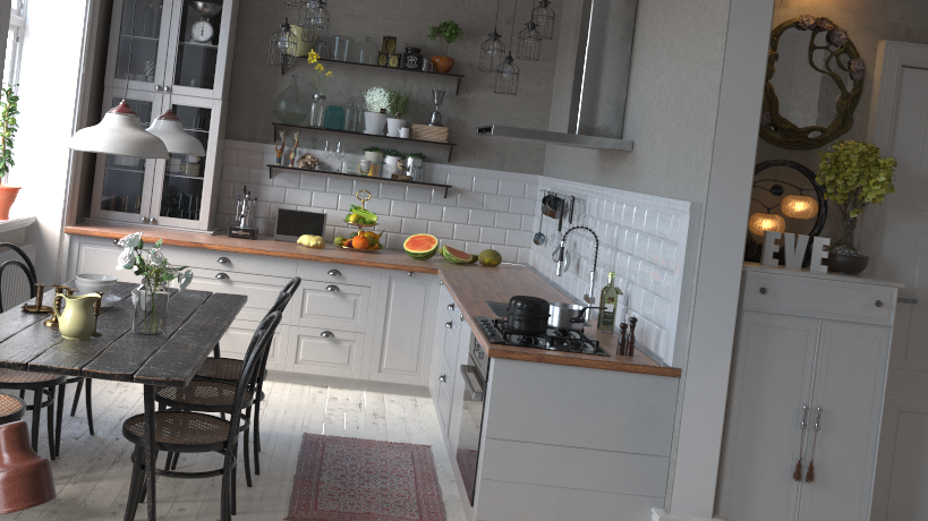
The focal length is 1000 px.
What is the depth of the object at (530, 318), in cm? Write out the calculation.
Edges: (507, 315), (549, 315)
Actual span ≈ 17.9 cm
Span in the image = 549 − 507 = 42 px
Depth = focal length × actual span ÷ span in the image = 1000 × 17.9 ÷ 42 = 426.2 cm
